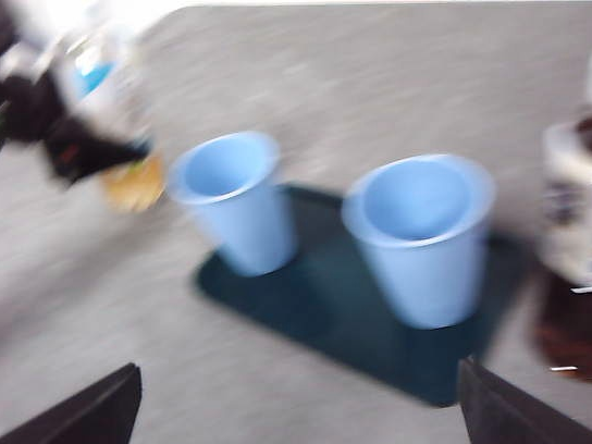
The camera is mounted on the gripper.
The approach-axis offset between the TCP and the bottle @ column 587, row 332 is 14.6 cm.
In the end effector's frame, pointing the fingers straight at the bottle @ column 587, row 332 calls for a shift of 16.6 cm right and 7.0 cm down.
